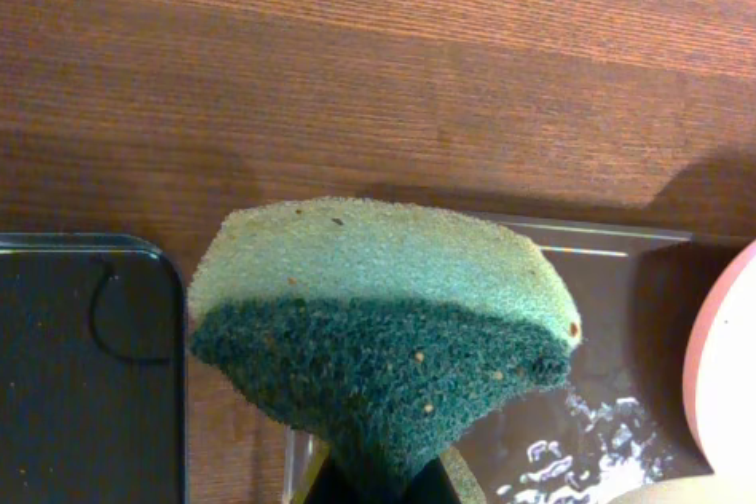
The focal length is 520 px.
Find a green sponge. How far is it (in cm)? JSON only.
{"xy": [386, 300], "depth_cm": 7.0}
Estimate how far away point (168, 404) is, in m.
0.246
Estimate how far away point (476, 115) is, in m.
0.276
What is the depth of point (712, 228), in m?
0.318
